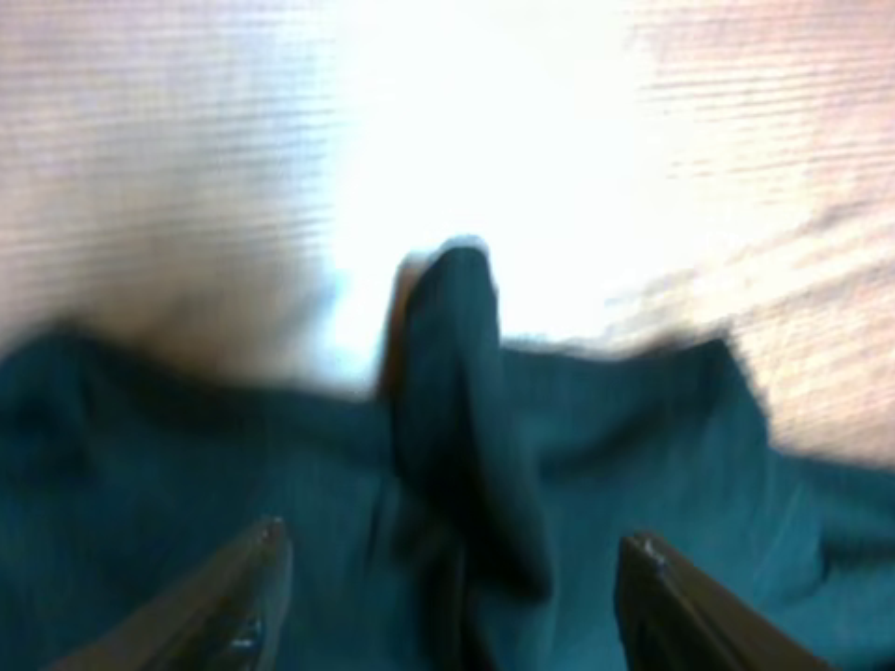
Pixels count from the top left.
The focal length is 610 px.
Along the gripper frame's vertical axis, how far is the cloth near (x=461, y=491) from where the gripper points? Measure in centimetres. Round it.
It's 6 centimetres down in the gripper's frame.
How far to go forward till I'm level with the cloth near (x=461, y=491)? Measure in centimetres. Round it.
8 centimetres along the approach axis.
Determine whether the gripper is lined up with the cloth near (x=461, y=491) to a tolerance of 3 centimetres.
no
